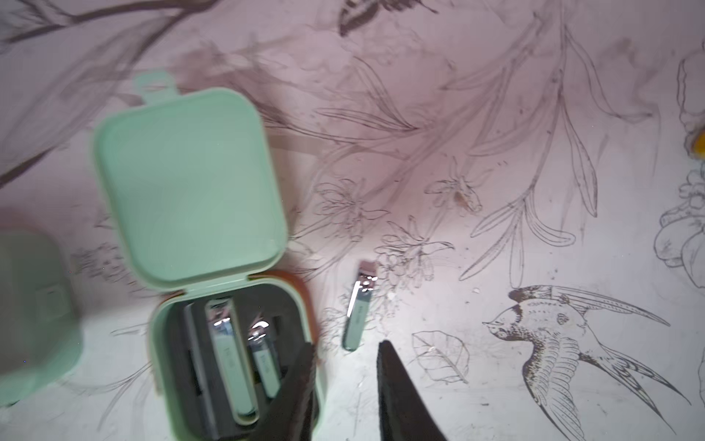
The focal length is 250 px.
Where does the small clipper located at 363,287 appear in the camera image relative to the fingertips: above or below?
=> above
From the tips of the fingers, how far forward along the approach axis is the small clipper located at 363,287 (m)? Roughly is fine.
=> 0.07 m
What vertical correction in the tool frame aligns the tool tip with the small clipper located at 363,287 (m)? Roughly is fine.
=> 0.03 m down
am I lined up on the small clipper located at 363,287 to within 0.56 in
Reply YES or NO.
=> NO
